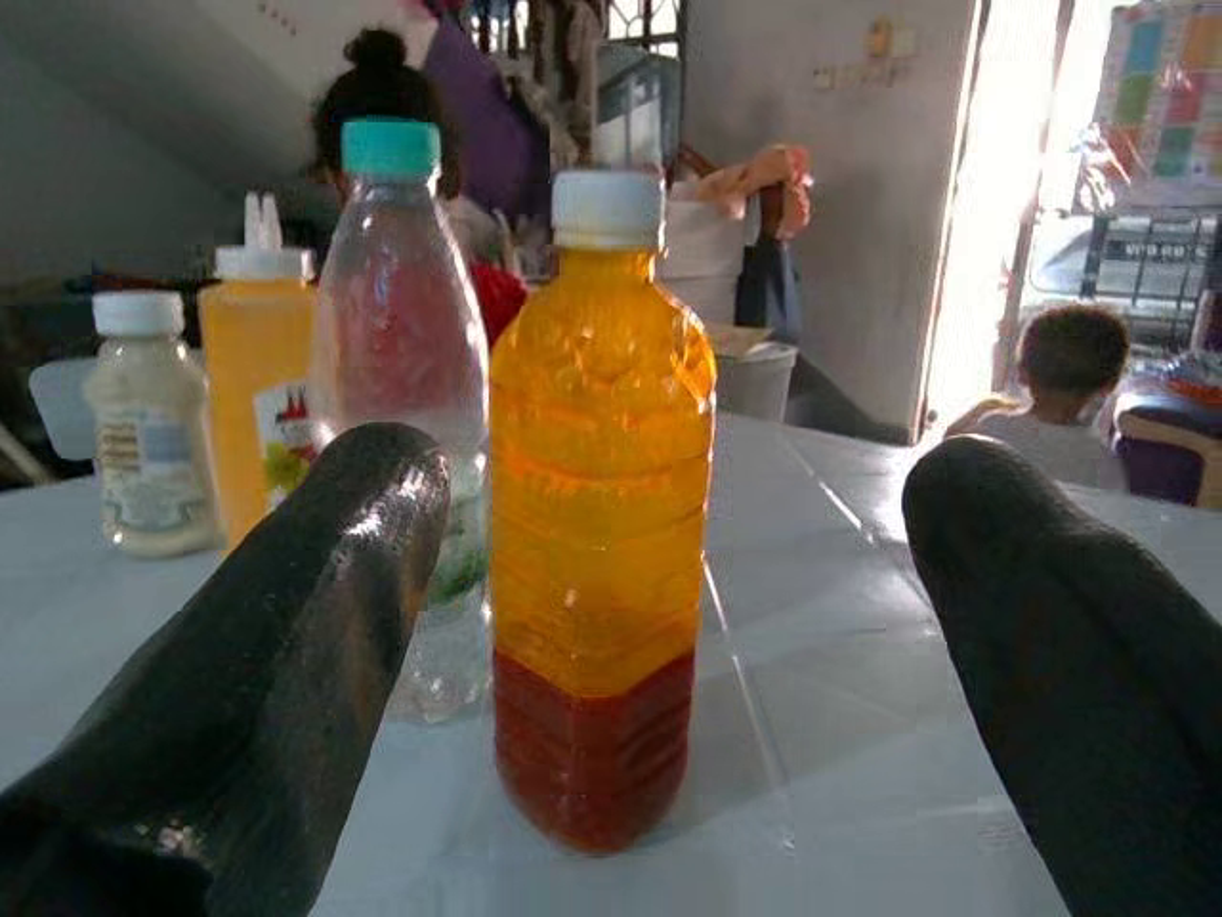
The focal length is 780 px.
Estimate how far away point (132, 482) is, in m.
0.394
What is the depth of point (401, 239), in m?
0.234
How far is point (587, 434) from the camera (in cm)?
18.4
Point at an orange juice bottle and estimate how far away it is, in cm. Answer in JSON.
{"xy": [604, 371], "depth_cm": 18.3}
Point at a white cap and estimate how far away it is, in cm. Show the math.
Position in the image: (608, 211)
Endpoints: (552, 210), (661, 210)
Apparent size = 661 - 552 = 109 px
Actual size ~ 2.7 cm
Distance = focal length * actual size / apparent size = 780 * 2.7 / 109 = 19.3 cm
